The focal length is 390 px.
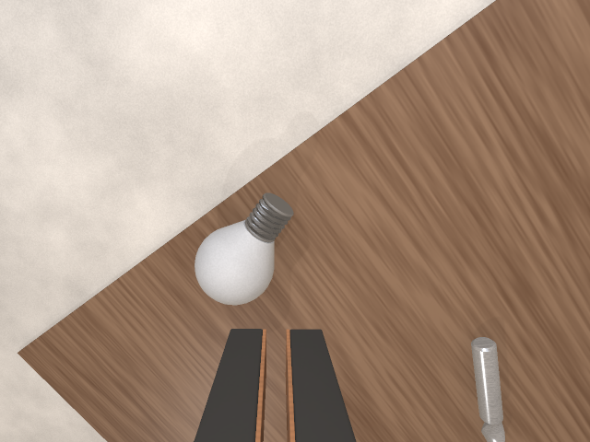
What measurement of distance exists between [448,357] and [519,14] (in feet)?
0.55

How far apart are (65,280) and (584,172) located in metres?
0.28

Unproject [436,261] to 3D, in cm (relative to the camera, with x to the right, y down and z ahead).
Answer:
(7.1, 2.0, 19.9)

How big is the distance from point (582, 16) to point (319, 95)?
4.17 inches

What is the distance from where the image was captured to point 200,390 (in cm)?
24.6

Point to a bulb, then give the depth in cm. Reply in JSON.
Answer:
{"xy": [242, 253], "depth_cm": 17.3}

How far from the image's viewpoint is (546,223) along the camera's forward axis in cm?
18.7

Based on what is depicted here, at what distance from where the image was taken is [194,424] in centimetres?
25.7

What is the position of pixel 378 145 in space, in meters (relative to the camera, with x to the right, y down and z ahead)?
(0.038, -0.035, 0.183)

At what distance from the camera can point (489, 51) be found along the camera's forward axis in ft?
0.54

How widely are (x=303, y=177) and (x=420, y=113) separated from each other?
6.0 centimetres

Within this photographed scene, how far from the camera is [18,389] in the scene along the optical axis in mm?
269

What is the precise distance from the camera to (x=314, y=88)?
0.18 metres

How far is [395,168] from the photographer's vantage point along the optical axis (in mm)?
186

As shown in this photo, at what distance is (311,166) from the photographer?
7.47 inches
